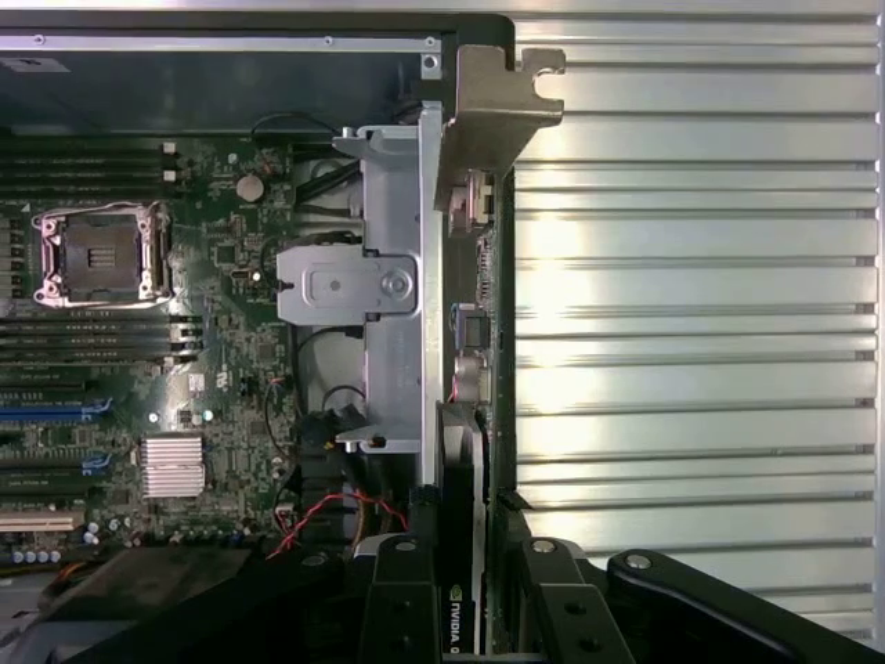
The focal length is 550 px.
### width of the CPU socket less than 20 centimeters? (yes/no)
Yes.

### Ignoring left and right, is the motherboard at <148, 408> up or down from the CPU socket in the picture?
down

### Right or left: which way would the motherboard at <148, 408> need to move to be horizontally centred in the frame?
right

